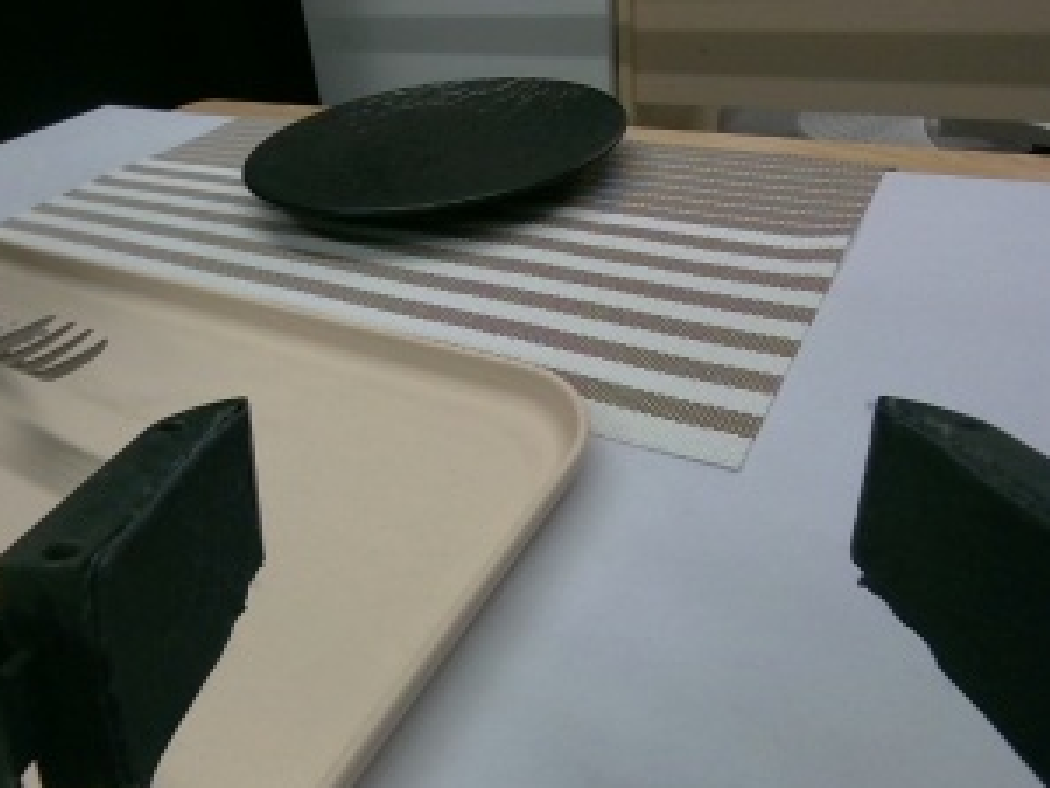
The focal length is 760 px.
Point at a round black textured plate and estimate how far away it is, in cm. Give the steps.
Position in the image: (435, 148)
Edges: (247, 178), (623, 115)
Apparent size = sqrt((623 - 247)^2 + (178 - 115)^2) = 381 px
True size: about 20.1 cm
Distance = focal length * true size / apparent size = 760 * 20.1 / 381 = 40.1 cm
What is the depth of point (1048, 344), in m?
0.242
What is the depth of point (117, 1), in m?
1.080
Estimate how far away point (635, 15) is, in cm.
140.0
